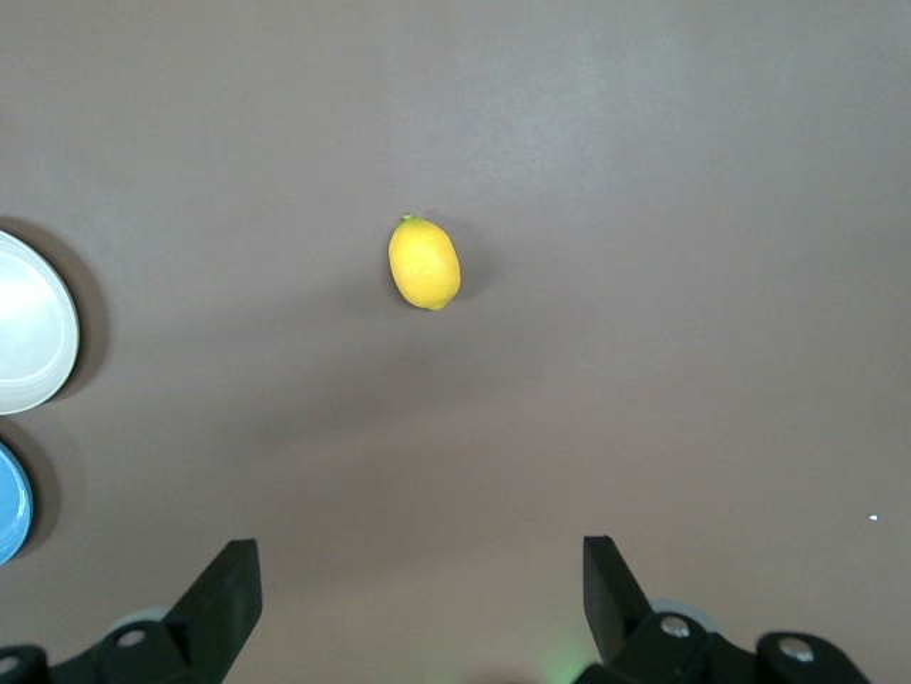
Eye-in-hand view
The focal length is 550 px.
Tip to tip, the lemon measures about 8.7 centimetres.
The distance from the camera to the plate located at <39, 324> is 55.6 centimetres.
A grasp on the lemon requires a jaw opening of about 6.1 centimetres.
